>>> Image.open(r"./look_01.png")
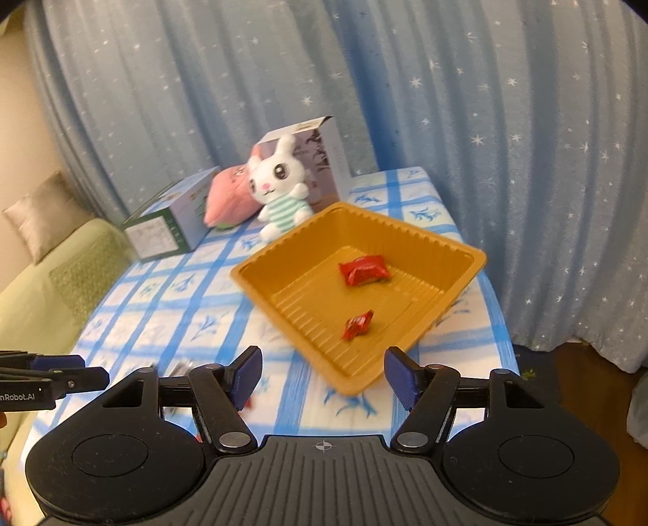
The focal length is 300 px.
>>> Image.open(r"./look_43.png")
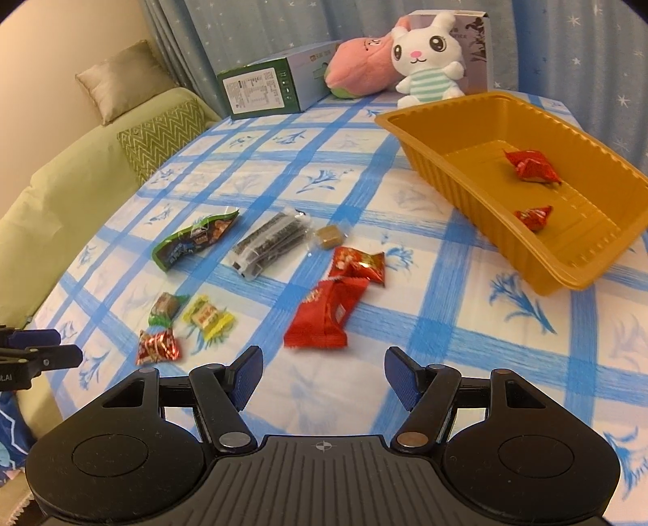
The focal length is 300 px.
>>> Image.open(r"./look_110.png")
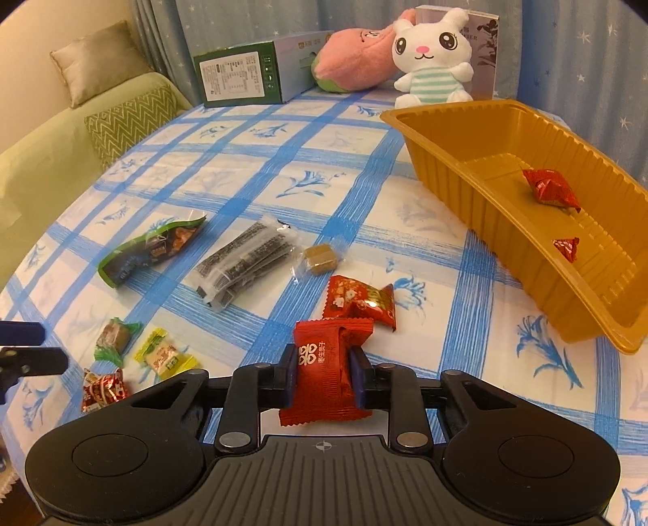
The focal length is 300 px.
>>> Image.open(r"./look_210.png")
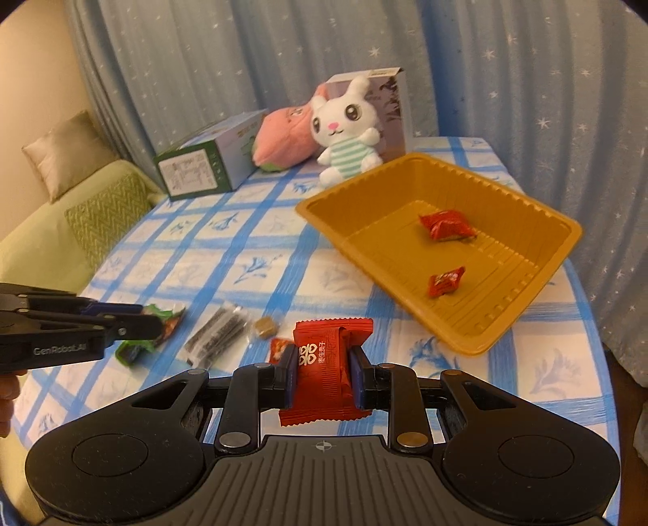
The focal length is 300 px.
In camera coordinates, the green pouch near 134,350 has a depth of 312 mm.
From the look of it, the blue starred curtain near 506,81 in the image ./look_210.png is 477 mm from the camera.
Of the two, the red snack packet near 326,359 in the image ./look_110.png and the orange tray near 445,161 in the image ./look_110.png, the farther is the orange tray.
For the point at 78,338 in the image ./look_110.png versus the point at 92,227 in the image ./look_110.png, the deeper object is the point at 92,227 in the image ./look_110.png.
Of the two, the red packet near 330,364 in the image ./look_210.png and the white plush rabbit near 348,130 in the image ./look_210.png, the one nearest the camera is the red packet.
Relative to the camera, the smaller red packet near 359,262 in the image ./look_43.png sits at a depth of 239 mm.
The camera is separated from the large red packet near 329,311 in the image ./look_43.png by 206 mm.
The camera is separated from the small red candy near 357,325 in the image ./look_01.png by 347 mm.
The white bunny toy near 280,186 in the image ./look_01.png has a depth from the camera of 528 mm.
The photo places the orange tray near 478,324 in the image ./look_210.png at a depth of 266 mm.
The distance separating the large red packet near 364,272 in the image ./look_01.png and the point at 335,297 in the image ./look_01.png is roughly 53 mm.
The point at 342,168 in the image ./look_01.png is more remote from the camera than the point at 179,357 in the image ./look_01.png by 225 mm.
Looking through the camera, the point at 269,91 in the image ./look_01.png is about 740 mm away.
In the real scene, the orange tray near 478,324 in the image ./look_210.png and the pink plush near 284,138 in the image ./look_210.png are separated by 508 mm, point to point.
